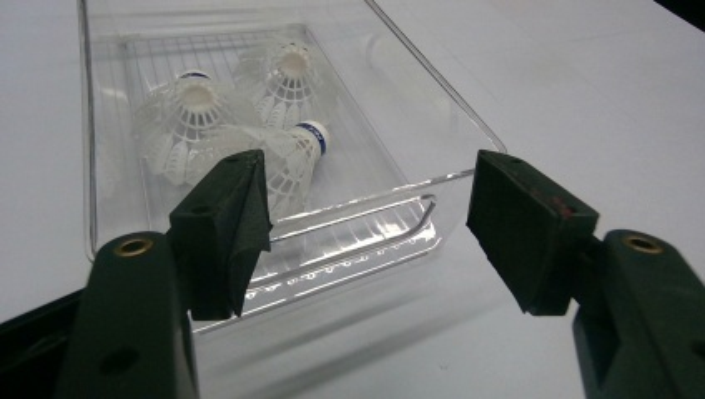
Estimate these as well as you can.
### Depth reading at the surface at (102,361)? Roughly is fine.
The range from the camera to the surface at (102,361) is 49 mm.

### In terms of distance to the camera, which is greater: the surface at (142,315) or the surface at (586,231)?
Of the two, the surface at (142,315) and the surface at (586,231), the farther is the surface at (586,231).

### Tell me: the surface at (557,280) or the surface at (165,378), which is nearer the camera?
When the surface at (557,280) and the surface at (165,378) are compared by distance to the camera, the closer is the surface at (165,378).

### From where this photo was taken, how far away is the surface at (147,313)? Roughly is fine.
The surface at (147,313) lies at roughly 57 mm from the camera.

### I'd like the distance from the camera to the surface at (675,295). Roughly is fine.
Relative to the camera, the surface at (675,295) sits at a depth of 61 mm.

